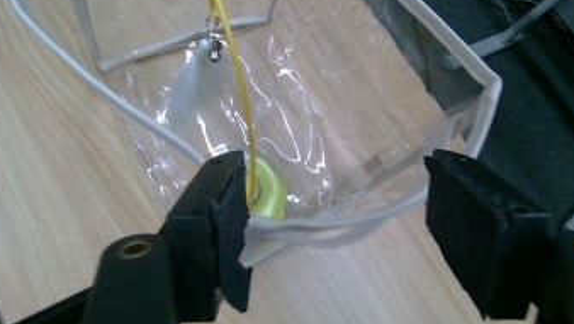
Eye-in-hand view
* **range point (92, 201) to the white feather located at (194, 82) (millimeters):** 150
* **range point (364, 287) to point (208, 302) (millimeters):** 328
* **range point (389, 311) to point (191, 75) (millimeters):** 318
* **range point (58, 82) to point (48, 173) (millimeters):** 89
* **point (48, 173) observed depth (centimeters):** 32.7
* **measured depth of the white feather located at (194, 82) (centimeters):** 39.0
